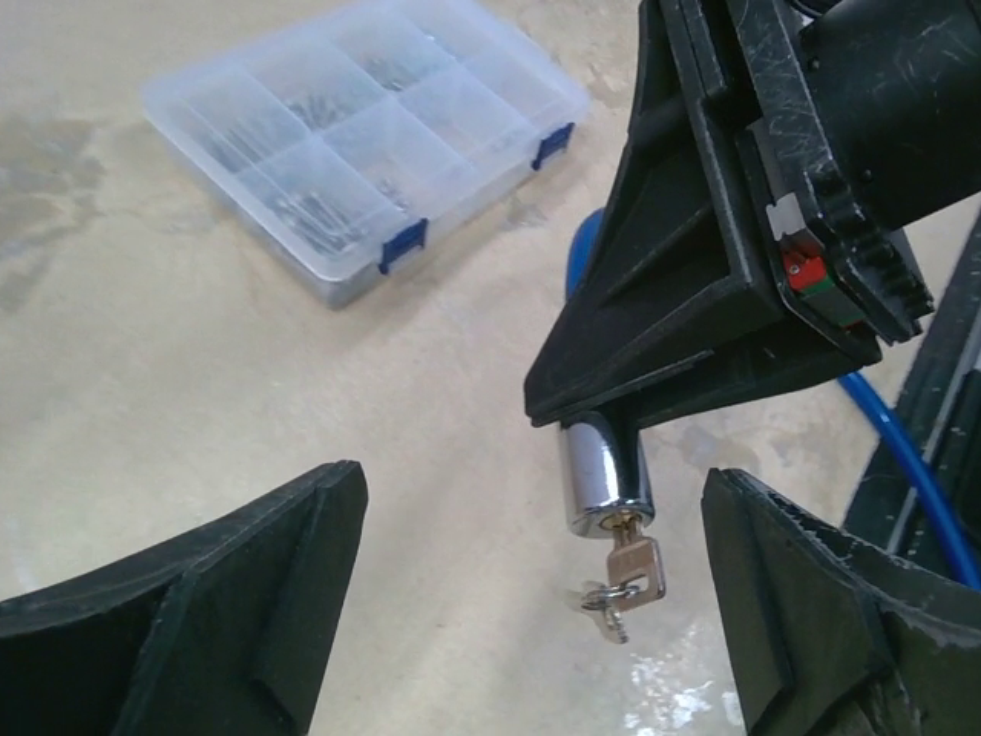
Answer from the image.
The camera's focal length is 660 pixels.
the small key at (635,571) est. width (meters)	0.014
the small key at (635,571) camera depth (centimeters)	16.9
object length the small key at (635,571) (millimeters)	23
